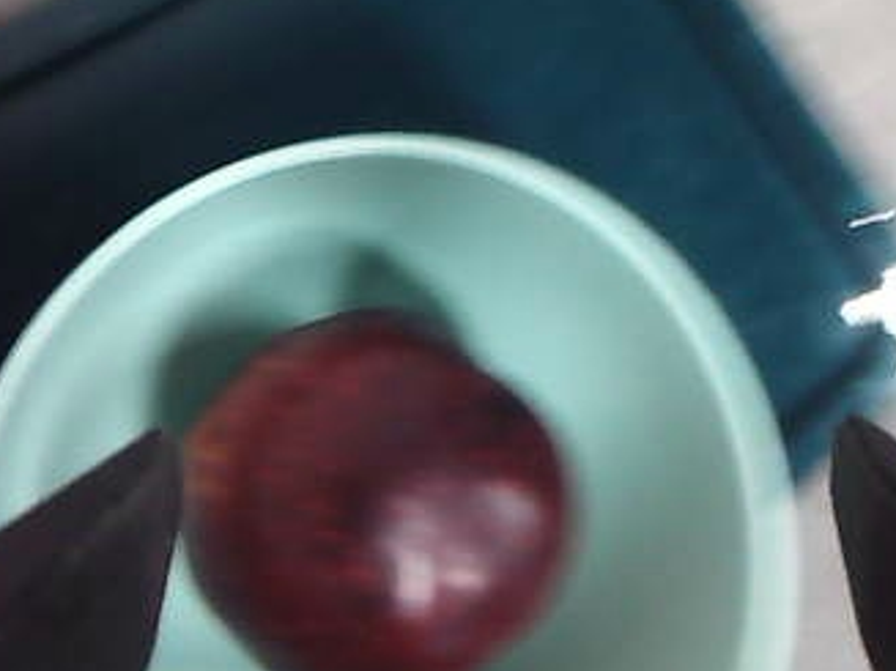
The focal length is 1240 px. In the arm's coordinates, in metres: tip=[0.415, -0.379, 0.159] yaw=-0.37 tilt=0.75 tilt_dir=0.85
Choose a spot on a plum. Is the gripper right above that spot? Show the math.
Plum: pixel (376, 502)
Where the gripper would land: (390, 502)
Gap right in the picture ≈ -0.001 m
Gap up in the picture ≈ 0.000 m
Picture right, in the arm's axes = (cos(yaw), sin(yaw)) = (cos(-0.37), sin(-0.37)) = (0.932, -0.362)
Picture up, in the arm's axes = (-sin(yaw), cos(yaw)) = (0.362, 0.932)
Move = gap right × picture right + gap up × picture up = -0.001 × (0.932, -0.362) + 0.000 × (0.362, 0.932) = (-0.001, 0.000) m
New position = tip + move = (0.415, -0.379) + (-0.001, 0.000) = (0.414, -0.379) m
Distance to move = √((-0.001)² + 0.000²) = 0.001 m
Lined up (within 0.02 m)? 0.001 < 0.02, so yes
